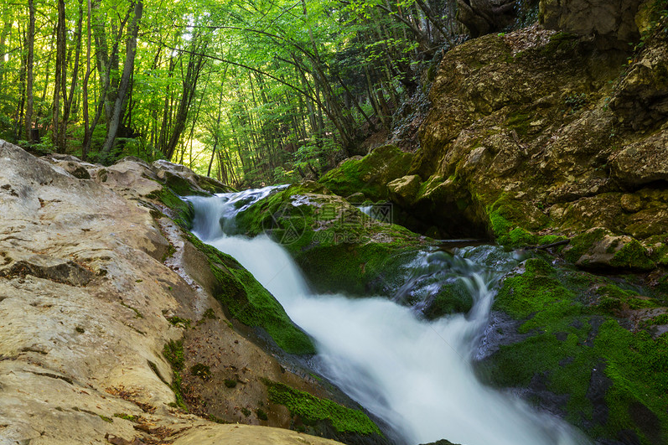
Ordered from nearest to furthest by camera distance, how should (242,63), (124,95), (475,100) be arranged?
1. (475,100)
2. (124,95)
3. (242,63)

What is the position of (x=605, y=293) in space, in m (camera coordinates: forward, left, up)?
(5.00, -3.54, -0.93)

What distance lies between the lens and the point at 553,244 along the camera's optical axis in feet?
21.2

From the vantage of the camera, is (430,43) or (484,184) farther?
(430,43)

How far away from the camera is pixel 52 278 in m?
3.07

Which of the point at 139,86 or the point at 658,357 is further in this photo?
the point at 139,86

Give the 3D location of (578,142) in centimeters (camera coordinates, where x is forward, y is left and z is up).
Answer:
(730, -465, 153)

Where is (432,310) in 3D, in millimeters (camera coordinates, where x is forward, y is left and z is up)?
(6210, -1597, -1436)

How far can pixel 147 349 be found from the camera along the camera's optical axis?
2.90 m

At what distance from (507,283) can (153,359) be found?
4.94 metres

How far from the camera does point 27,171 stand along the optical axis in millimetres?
5139

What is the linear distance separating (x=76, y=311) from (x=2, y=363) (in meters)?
0.91

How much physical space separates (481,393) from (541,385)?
0.76 m

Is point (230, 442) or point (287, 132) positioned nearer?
point (230, 442)

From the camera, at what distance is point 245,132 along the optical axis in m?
29.3

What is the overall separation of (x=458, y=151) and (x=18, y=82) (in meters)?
15.4

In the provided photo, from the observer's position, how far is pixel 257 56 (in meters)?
13.3

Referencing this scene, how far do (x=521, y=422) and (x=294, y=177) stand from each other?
20.7 m

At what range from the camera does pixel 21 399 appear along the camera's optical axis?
1.60 meters

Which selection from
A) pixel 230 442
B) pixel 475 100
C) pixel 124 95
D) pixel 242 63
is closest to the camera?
pixel 230 442

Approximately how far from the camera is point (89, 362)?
236 cm

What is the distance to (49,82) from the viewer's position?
58.9 feet

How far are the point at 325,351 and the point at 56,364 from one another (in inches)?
150
